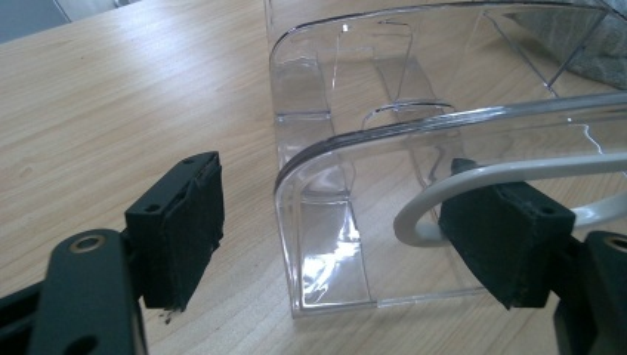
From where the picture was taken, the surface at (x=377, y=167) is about 238mm away.
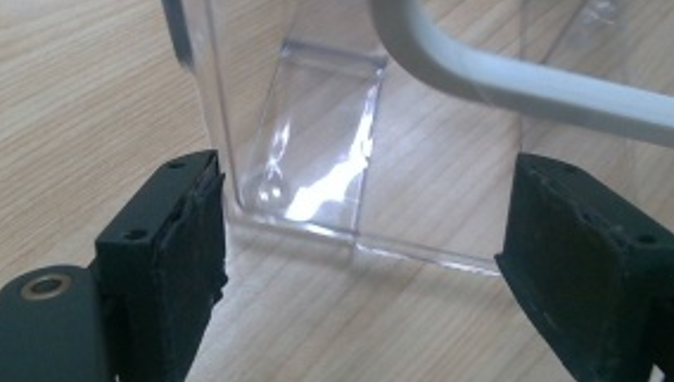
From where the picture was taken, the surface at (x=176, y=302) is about 80mm away.
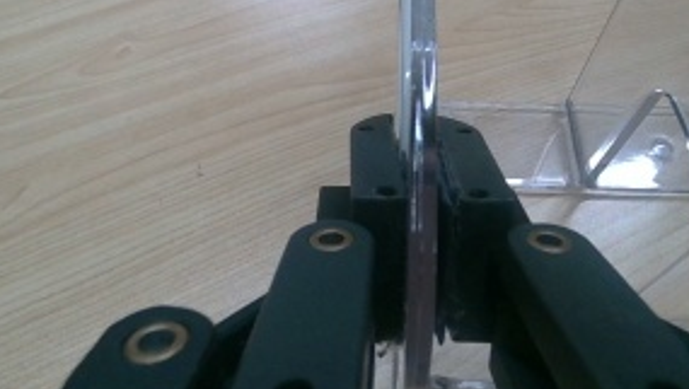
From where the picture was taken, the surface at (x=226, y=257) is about 217mm away.
